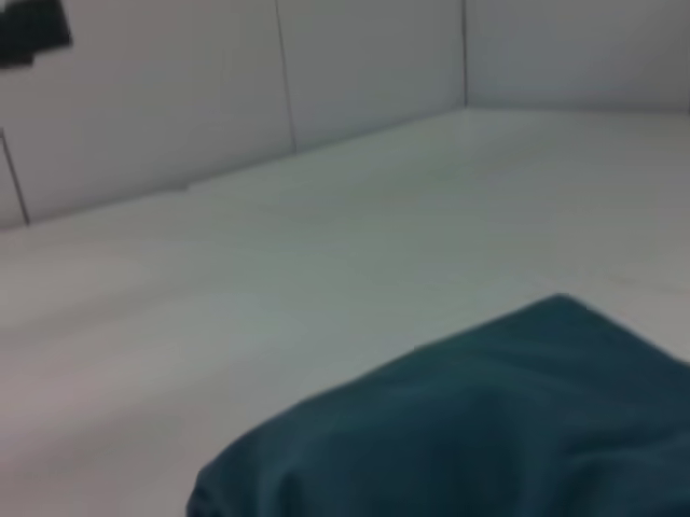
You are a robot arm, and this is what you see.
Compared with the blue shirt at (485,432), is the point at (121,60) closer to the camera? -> Nope.
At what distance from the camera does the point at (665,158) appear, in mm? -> 711 mm or so.
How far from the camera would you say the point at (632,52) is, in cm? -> Looks like 92.8 cm.
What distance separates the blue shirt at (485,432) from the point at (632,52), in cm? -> approx 81.9 cm
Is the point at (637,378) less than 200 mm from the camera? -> Nope.
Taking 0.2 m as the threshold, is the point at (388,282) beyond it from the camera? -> Yep.
